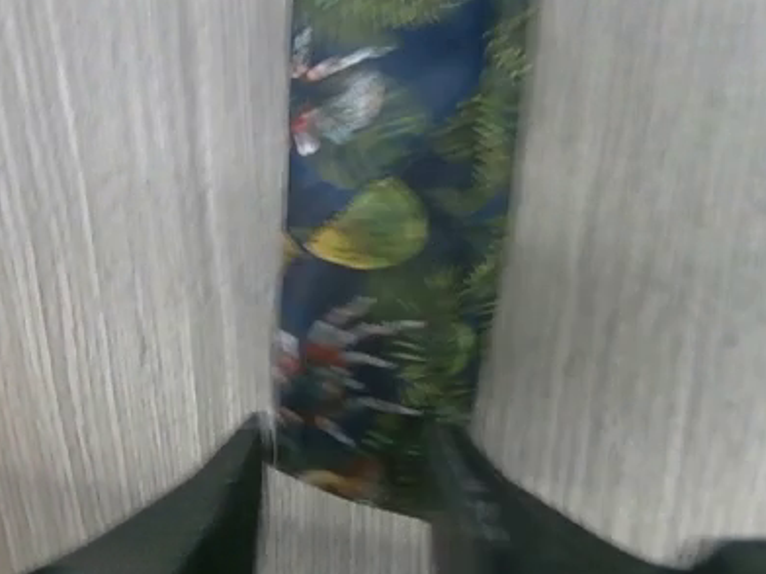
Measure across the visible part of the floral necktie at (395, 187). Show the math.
Real size ≈ 4.1 cm
Endpoints: (287, 183), (510, 193)
Size in the image = √((510 - 287)² + (193 - 183)²) = 223 px
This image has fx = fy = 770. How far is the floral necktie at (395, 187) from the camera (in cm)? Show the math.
Depth = focal length × real size / size in the image = 770 × 4.1 / 223 = 14.2 cm
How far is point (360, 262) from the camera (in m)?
0.140
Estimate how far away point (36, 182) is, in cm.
18.4
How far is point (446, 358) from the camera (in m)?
0.145
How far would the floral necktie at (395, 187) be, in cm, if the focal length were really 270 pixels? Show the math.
Depth = focal length × real size / size in the image = 270 × 4.1 / 223 = 5.0 cm
